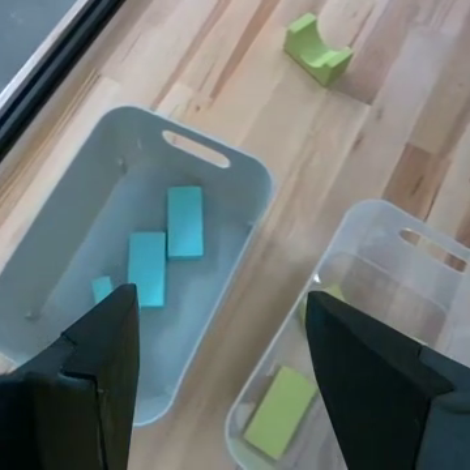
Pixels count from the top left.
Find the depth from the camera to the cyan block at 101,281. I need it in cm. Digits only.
32.4
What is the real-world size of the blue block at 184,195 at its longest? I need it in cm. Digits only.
6.1
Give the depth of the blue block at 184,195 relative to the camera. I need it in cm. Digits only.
35.9
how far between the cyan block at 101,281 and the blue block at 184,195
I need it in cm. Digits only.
10.0
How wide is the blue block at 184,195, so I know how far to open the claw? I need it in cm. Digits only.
2.9
